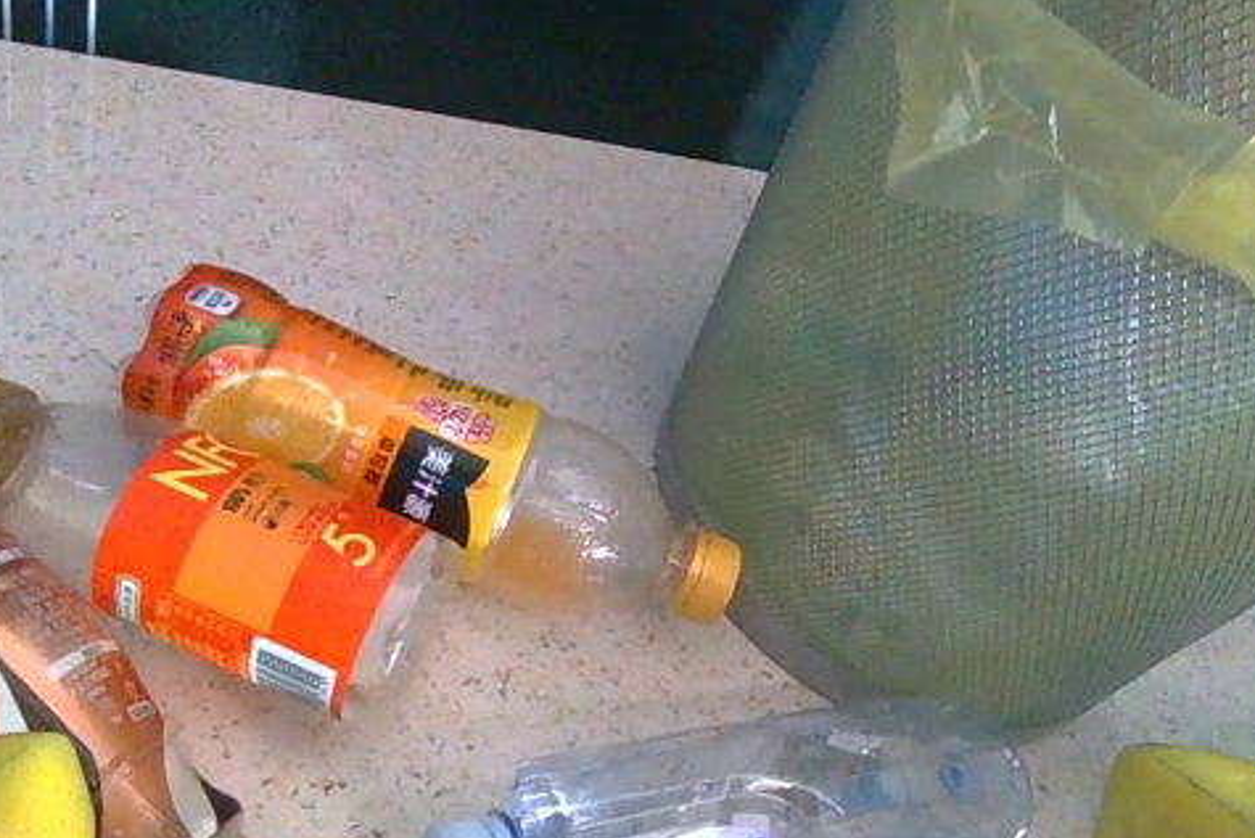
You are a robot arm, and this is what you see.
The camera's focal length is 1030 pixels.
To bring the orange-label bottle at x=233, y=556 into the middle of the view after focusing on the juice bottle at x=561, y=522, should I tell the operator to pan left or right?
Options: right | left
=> left
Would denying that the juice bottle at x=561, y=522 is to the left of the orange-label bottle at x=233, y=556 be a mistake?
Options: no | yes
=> no
